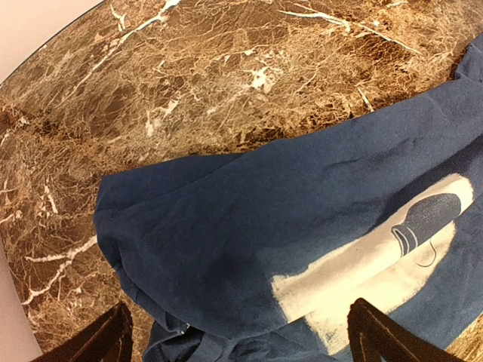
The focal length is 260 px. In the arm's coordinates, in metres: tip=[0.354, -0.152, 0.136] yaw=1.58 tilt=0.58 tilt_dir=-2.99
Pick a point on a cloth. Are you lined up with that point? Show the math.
Cloth: pixel (249, 252)
Where the gripper would land: (250, 282)
Offset right in the image ≈ -0.001 m
Offset up in the image ≈ 0.019 m
Image right, in the arm's axes = (cos(yaw), sin(yaw)) = (cos(1.58), sin(1.58)) = (-0.009, 1.000)
Image up, in the arm's axes = (-sin(yaw), cos(yaw)) = (-1.000, -0.009)
Move = offset right × image right + offset up × image up = -0.001 × (-0.009, 1.000) + 0.019 × (-1.000, -0.009) = (-0.019, -0.001) m
Target = tip + move = (0.354, -0.152) + (-0.019, -0.001) = (0.335, -0.153) m
Length of the move = √((-0.019)² + (-0.001)²) = 0.019 m
Lined up (within 0.02 m)? 0.019 < 0.02, so yes
